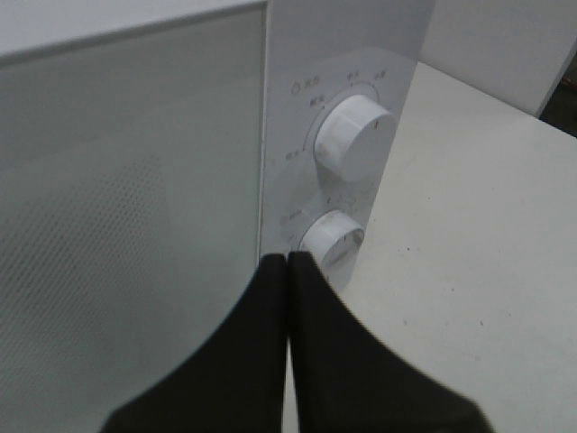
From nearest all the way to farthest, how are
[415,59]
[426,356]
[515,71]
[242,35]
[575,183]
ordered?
[242,35]
[415,59]
[426,356]
[575,183]
[515,71]

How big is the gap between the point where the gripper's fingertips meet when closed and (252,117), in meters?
0.072

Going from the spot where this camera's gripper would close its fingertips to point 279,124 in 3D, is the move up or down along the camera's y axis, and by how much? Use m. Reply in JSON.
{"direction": "up", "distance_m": 0.059}

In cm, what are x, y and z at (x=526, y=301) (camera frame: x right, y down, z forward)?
(19.6, 8.6, 36.9)

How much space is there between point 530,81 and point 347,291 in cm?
41.0

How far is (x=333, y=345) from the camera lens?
0.075 m

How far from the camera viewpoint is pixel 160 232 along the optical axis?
0.511ft

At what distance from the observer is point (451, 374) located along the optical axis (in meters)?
0.318

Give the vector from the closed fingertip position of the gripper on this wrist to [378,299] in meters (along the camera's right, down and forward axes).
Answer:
(0.074, 0.051, 0.239)

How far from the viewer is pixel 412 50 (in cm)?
21.2

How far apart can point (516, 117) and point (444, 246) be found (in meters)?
0.276

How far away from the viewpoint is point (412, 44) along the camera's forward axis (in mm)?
209

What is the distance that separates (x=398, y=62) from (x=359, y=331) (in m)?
0.159

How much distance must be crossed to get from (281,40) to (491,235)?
34.8 centimetres

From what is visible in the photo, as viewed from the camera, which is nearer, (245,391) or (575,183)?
(245,391)

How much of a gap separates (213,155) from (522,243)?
1.196 feet

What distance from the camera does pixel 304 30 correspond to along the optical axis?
0.153 meters

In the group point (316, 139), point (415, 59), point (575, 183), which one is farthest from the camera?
point (575, 183)

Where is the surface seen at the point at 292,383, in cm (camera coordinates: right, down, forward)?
(0.4, 12.9, 30.9)

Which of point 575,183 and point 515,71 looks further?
point 515,71

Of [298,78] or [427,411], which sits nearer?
[427,411]

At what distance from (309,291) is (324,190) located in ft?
0.443

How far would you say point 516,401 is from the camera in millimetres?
307

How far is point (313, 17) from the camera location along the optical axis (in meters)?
0.153

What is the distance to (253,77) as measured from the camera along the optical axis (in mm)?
148

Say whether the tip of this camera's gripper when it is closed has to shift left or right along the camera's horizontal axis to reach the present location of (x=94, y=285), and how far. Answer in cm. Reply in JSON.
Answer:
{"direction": "left", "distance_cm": 6.3}

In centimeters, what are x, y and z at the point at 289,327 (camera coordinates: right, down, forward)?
(0.1, 3.1, 10.7)
